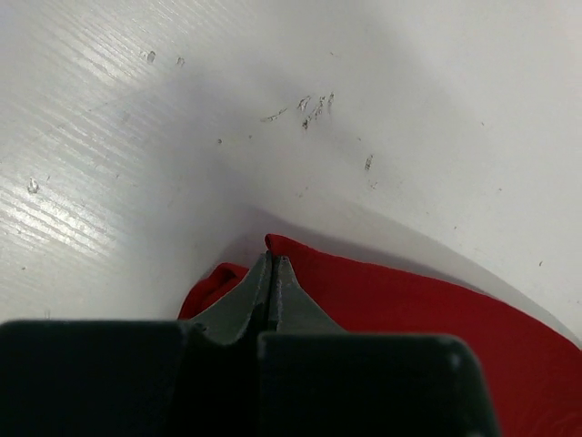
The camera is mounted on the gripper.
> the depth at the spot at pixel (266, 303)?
9.7 centimetres
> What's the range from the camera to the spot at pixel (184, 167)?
18.2 centimetres
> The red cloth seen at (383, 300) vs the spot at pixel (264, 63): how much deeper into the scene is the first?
5.3 centimetres
